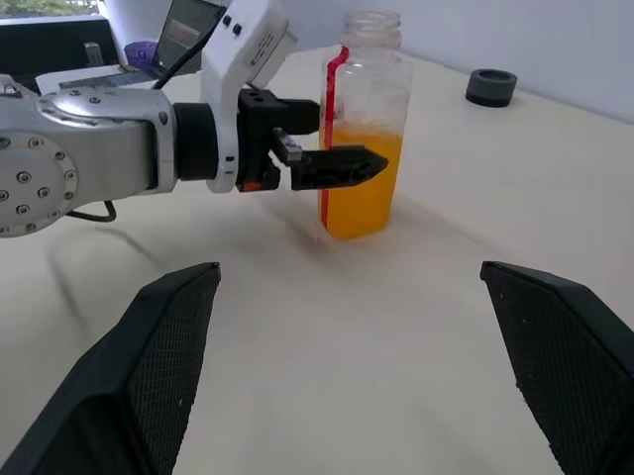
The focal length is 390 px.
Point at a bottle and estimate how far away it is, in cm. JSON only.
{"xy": [367, 89], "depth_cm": 24.6}
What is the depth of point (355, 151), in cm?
25.6
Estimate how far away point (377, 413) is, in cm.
20.1
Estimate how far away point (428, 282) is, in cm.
27.4
